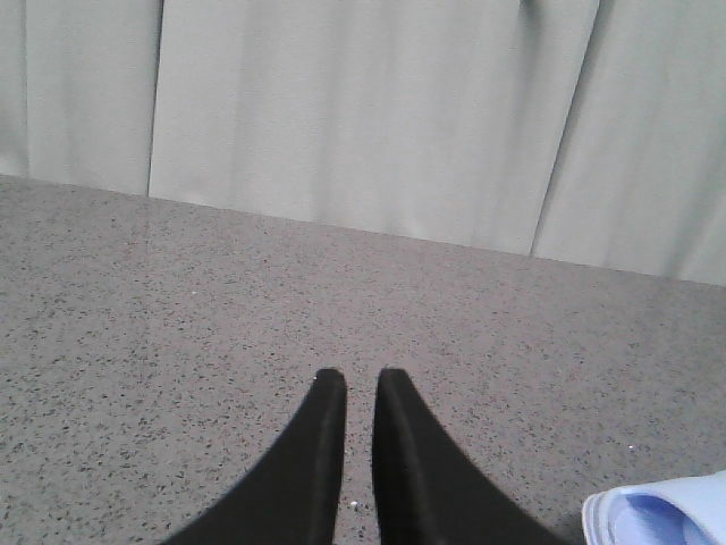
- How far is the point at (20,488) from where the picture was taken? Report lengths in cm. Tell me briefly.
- The z-distance from the camera to the point at (20,488) is 25.4 centimeters.
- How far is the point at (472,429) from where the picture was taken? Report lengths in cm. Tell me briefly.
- The z-distance from the camera to the point at (472,429) is 35.0 centimeters.
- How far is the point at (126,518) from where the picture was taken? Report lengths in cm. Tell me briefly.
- The z-distance from the camera to the point at (126,518) is 25.1 centimeters.
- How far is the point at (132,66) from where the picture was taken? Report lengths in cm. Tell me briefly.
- The z-distance from the camera to the point at (132,66) is 55.2 centimeters.
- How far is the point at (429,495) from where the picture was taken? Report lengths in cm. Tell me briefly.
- The z-distance from the camera to the point at (429,495) is 7.1 centimeters.
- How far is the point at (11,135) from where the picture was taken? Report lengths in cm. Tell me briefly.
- The z-distance from the camera to the point at (11,135) is 57.4 centimeters.
